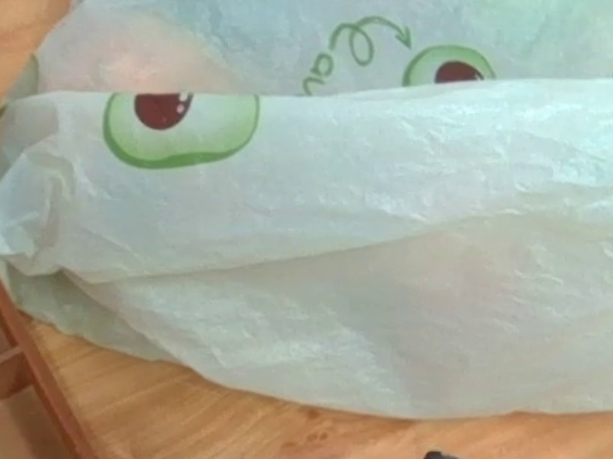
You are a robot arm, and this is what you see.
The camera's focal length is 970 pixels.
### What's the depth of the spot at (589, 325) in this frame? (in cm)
36.6 centimeters

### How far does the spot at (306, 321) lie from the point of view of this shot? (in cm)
38.0 centimeters

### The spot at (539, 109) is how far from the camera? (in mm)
312 millimeters

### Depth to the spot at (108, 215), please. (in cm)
32.9 centimeters

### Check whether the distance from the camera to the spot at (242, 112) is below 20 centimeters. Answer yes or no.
no

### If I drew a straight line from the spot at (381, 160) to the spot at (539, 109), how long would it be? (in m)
0.048 meters

